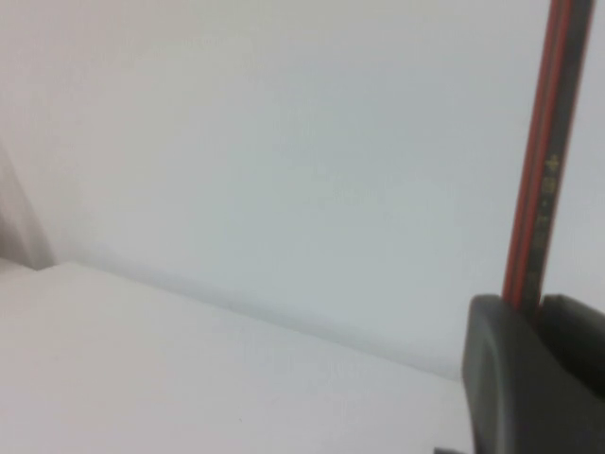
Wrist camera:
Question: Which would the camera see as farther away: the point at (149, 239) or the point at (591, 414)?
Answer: the point at (149, 239)

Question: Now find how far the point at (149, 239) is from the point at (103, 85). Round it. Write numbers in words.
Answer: nineteen centimetres

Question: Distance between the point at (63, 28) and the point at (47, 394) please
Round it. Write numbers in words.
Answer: forty centimetres

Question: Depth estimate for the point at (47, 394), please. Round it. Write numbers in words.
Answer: fifty-five centimetres

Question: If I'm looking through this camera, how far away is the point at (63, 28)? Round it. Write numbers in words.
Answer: sixty-five centimetres

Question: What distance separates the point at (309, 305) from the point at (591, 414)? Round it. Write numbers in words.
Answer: fifty-five centimetres

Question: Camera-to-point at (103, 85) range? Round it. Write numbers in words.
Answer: sixty-five centimetres

